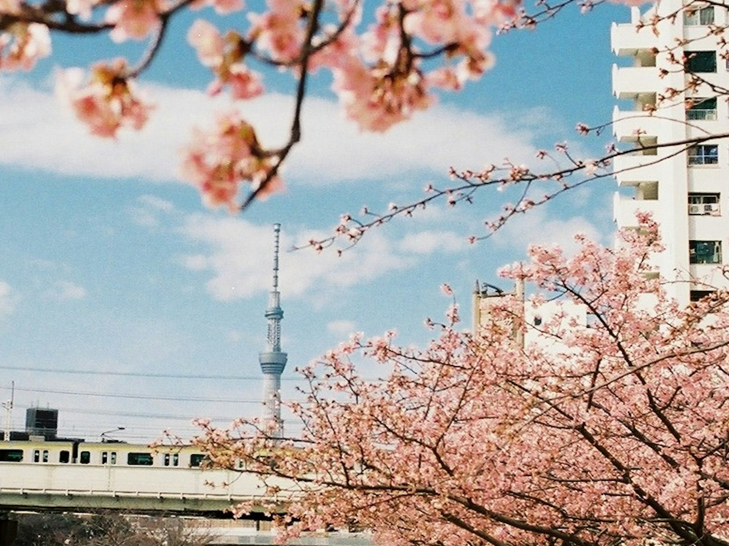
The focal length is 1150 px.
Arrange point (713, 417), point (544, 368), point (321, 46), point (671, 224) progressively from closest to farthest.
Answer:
point (321, 46)
point (713, 417)
point (544, 368)
point (671, 224)

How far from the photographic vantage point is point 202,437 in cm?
1264

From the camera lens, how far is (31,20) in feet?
9.16

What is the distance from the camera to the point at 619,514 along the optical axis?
14.8 meters

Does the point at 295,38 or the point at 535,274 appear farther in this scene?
the point at 535,274

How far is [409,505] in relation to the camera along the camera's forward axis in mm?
12832

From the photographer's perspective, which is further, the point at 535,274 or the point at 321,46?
the point at 535,274

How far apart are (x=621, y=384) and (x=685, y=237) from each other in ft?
130

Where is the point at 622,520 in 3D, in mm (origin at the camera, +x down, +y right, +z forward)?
(2810, 2896, 13507)

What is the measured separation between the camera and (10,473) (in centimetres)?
5093

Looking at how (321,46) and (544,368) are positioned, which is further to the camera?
(544,368)

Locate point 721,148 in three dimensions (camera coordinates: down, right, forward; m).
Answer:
(-5.66, 16.00, 54.32)

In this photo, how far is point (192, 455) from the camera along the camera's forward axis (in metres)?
49.9

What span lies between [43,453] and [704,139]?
5283cm

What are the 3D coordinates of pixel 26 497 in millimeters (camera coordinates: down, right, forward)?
(10040, -15095, 50281)

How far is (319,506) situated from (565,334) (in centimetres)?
477

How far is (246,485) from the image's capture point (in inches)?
2014

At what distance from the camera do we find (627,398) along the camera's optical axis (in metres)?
13.4

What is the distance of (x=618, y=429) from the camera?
42.7 feet

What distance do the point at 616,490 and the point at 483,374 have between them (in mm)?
2867

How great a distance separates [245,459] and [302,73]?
9.77m

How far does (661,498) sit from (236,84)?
40.8 feet

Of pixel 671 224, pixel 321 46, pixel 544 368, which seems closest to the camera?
pixel 321 46
